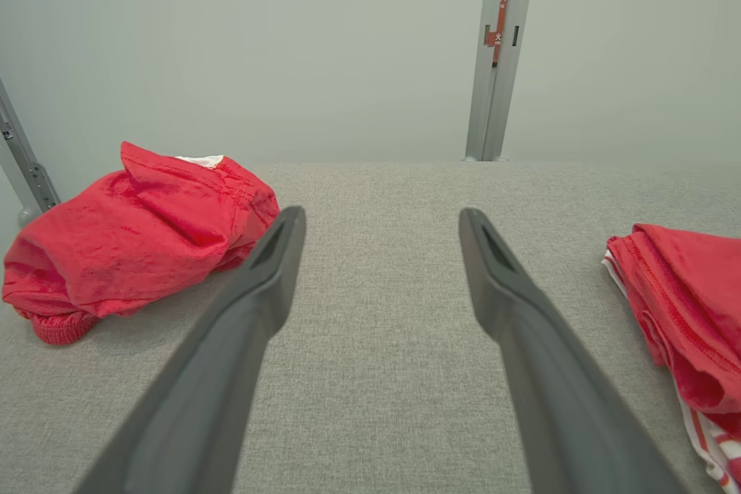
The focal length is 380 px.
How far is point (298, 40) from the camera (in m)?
0.71
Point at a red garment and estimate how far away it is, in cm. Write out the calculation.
Position in the image: (169, 220)
Edge pixels: (88, 187), (177, 291)
Size in the image = sqrt((177 - 88)**2 + (291 - 187)**2) = 137 px
Real size ~ 9.5 cm
Depth = focal length * real size / size in the image = 380 * 9.5 / 137 = 26.4 cm
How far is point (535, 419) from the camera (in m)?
0.06
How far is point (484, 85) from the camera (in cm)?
74.8
